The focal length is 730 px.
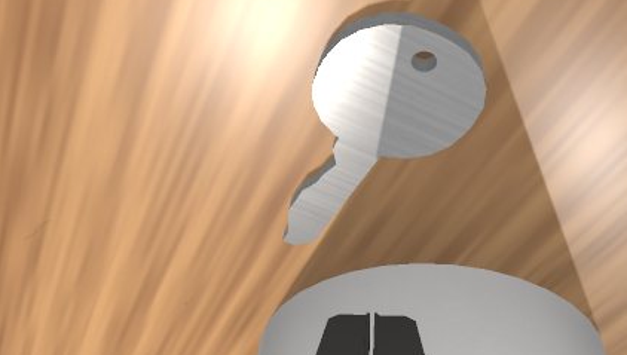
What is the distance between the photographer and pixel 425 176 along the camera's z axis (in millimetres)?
132

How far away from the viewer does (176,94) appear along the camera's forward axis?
0.125 meters

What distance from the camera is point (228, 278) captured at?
16.2 centimetres

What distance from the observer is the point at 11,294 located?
0.580 ft

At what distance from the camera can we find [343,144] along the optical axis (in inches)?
4.91

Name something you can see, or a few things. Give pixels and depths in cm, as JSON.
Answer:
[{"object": "key", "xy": [385, 106], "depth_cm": 11.7}]

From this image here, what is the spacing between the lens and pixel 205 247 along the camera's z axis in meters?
0.155

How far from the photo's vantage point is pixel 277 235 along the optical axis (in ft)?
0.490
